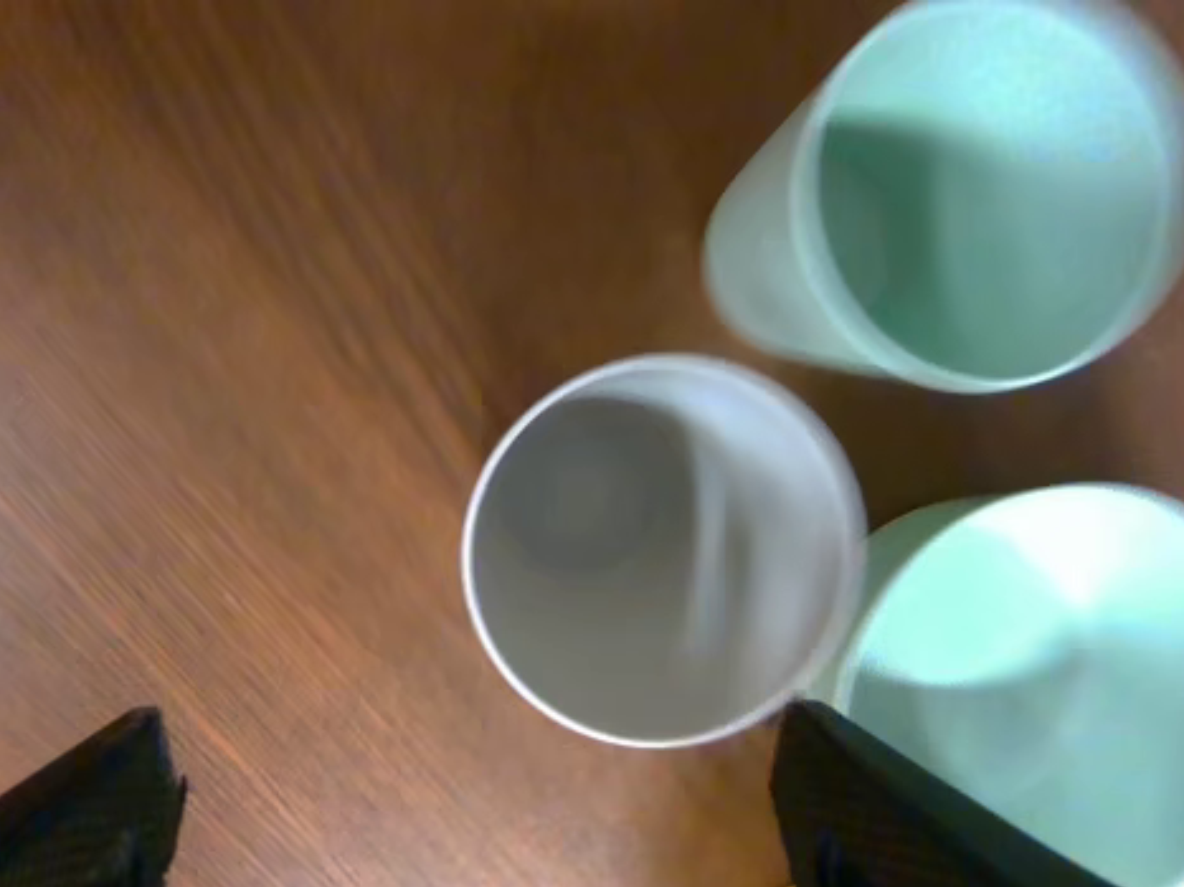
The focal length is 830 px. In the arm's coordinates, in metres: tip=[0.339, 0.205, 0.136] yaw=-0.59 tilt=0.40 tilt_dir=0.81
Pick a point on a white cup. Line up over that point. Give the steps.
White cup: pixel (665, 548)
Spot straight below the gripper: (442, 542)
Error right in the image ~ 0.067 m
Error up in the image ~ -0.001 m
Image right, in the arm's axes = (cos(yaw), sin(yaw)) = (cos(-0.59), sin(-0.59)) = (0.831, -0.556)
Image up, in the arm's axes = (-sin(yaw), cos(yaw)) = (0.556, 0.831)
Move = error right * image right + error up * image up = 0.067 * (0.831, -0.556) + (-0.001) * (0.556, 0.831) = (0.055, -0.038) m
Target = tip + move = (0.339, 0.205) + (0.055, -0.038) = (0.394, 0.167) m
Length of the move = sqrt(0.055**2 + (-0.038)**2) = 0.067 m
Already lined up (within 0.02 m)? 0.067 >= 0.02, so no
